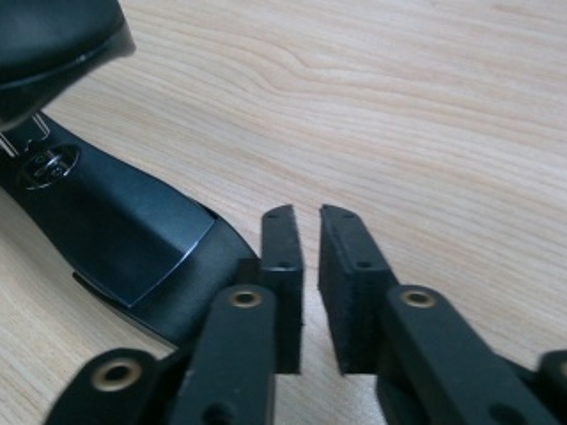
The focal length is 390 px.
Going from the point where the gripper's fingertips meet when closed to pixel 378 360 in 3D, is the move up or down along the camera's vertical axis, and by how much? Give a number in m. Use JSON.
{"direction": "down", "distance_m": 0.021}

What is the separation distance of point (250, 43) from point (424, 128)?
12.4 centimetres

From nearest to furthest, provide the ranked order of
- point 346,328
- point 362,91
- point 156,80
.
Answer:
1. point 346,328
2. point 362,91
3. point 156,80

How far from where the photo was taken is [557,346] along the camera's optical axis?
119mm

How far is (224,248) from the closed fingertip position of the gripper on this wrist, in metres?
0.04

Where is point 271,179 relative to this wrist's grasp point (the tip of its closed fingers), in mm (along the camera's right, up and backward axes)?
(-11, 21, -57)

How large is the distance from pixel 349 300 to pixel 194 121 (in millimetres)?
155

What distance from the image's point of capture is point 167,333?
0.394 feet

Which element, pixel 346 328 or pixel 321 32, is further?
pixel 321 32

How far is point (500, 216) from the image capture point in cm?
14.8

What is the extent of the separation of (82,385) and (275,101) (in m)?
0.17

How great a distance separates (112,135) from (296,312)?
0.17 m

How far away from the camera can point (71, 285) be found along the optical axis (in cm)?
14.6

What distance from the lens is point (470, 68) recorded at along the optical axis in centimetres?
20.5

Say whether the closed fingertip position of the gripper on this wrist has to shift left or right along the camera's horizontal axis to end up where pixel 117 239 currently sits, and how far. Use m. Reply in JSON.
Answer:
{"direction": "left", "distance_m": 0.067}

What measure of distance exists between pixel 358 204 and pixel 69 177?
0.398 ft

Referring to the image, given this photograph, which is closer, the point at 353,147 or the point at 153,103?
the point at 353,147

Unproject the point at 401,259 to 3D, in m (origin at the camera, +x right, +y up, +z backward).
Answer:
(0.043, -0.017, -0.141)

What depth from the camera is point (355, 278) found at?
7.0 centimetres

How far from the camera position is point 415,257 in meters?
0.14

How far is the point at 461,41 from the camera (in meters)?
0.22

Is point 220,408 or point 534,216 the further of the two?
point 534,216

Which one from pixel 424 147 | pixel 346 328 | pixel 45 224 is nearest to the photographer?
pixel 346 328

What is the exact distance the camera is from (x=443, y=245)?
0.469ft

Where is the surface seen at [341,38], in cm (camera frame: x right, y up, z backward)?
(3.5, 10.6, -23.4)

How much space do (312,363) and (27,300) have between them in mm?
110

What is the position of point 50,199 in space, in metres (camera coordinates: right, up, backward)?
(-0.095, 0.005, -0.154)
